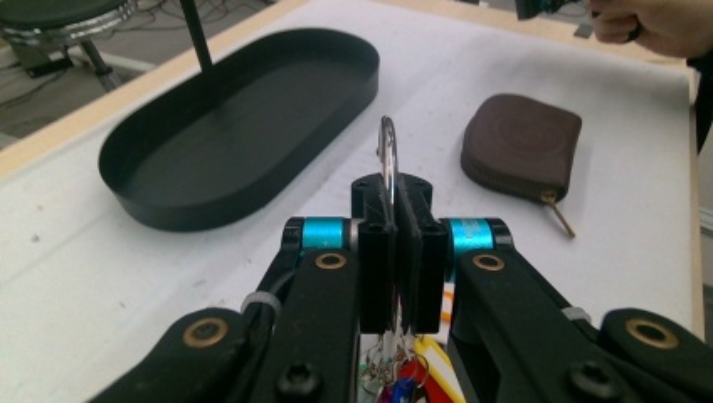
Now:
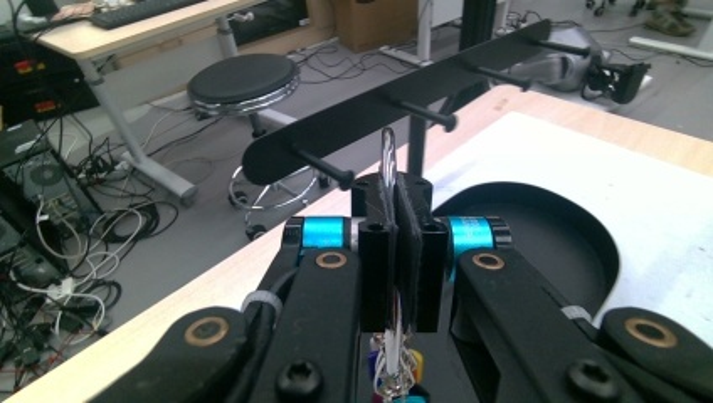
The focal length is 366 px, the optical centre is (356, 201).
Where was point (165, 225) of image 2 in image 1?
hidden
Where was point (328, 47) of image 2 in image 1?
out of view
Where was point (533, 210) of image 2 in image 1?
[330, 51]
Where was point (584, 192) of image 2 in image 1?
[375, 39]
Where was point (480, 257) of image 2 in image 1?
on the gripper
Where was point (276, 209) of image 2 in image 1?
hidden
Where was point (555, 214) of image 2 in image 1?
[345, 49]
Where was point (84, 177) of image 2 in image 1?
out of view
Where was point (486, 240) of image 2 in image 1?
on the gripper
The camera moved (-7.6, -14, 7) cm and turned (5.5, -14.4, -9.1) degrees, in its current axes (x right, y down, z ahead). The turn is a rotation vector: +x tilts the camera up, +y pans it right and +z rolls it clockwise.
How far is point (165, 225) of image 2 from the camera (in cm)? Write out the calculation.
Same point in image 1: hidden, so can't triangulate
Depth by eye ~ 134.2 cm
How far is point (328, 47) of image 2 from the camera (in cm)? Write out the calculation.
Same point in image 1: out of view, so can't triangulate
Depth by eye ~ 253.9 cm
